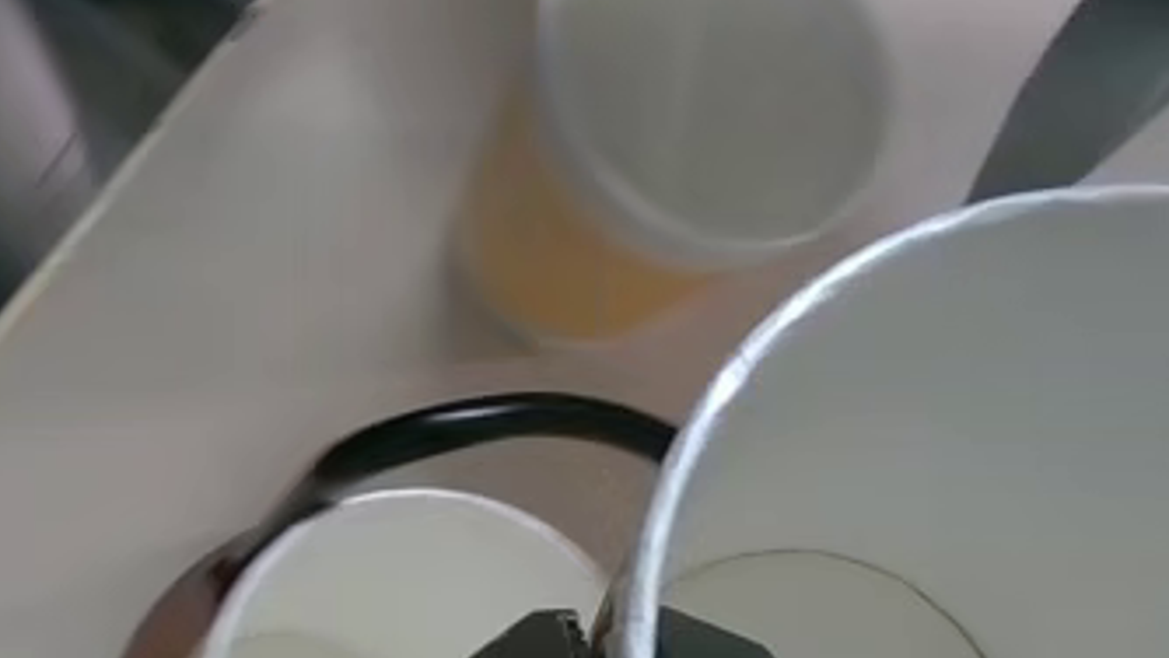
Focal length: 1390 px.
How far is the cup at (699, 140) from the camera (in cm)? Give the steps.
True size ≈ 6.6 cm
Opposite edges: (528, 79), (857, 198)
Size in pixels = √((857 - 528)² + (198 - 79)²) = 350 px
Distance = focal length × true size / size in pixels = 1390 × 6.6 / 350 = 26.2 cm
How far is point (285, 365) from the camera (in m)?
0.30
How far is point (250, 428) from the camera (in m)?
0.29
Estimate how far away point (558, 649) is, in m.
0.08
